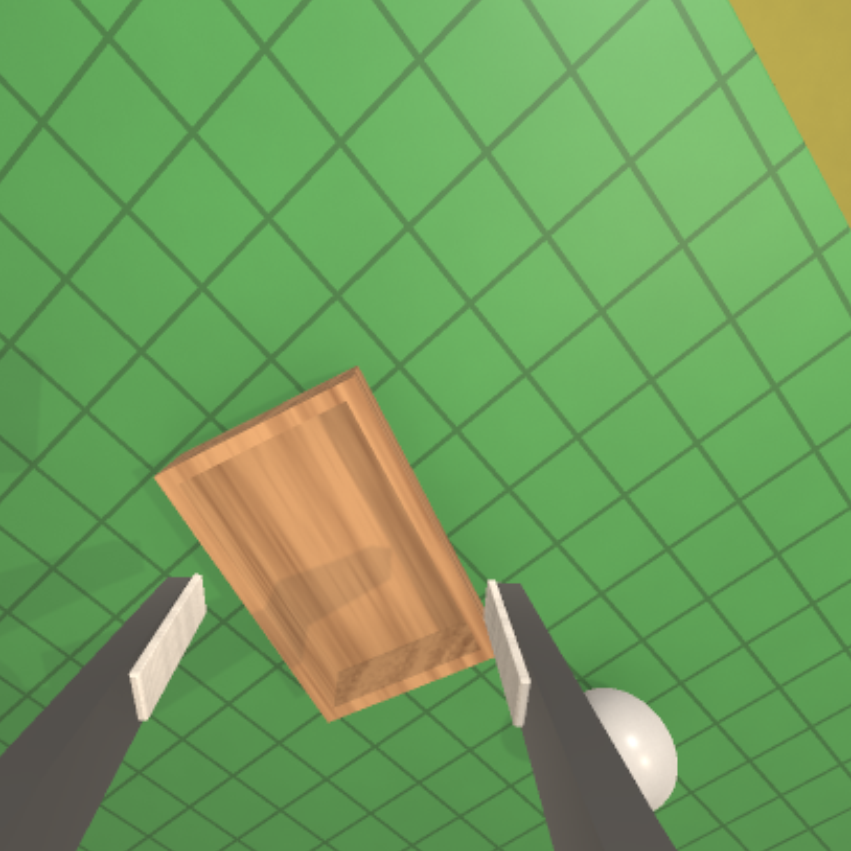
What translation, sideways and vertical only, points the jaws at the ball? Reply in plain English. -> Move 0.097 m to the right and 0.070 m down to align with the ball.
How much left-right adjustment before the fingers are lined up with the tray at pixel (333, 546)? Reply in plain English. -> 0.008 m to the left, more or less.
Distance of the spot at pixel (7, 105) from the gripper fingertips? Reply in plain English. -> Looks like 0.162 m.
